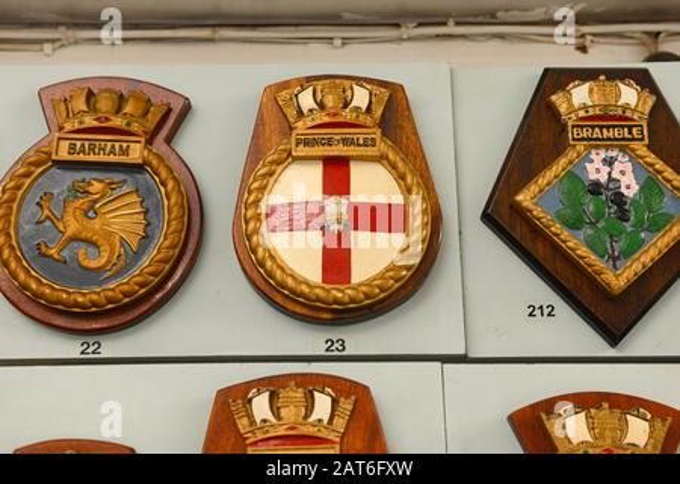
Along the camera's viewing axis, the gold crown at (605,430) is 105 centimeters out.
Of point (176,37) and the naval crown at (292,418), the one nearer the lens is the naval crown at (292,418).
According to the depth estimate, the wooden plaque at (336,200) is 112 centimeters from the camera.
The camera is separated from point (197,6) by 143 centimeters.
